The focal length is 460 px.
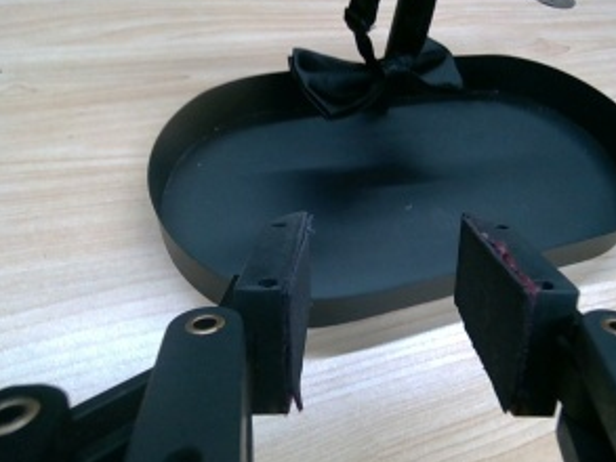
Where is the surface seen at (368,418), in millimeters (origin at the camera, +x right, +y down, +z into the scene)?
(26, 79, 191)

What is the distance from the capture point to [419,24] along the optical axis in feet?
0.72

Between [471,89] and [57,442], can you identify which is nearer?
[57,442]

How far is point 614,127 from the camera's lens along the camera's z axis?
0.29m

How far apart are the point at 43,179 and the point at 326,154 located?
0.510ft

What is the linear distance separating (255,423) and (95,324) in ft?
0.27

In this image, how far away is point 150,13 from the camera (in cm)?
35.4

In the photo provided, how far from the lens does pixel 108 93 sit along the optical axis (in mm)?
296

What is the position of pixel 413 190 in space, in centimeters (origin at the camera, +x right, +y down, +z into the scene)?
(6.2, -2.4, 26.5)

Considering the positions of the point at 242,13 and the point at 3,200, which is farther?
the point at 242,13

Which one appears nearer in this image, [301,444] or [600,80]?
[301,444]

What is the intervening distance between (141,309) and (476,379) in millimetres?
155

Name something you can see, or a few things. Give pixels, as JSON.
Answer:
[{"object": "black bow tie", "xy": [373, 72]}]

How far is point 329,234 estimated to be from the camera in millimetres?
243

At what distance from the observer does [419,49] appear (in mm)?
230

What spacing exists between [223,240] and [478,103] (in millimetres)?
210

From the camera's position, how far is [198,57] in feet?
1.07

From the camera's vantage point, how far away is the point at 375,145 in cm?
28.5
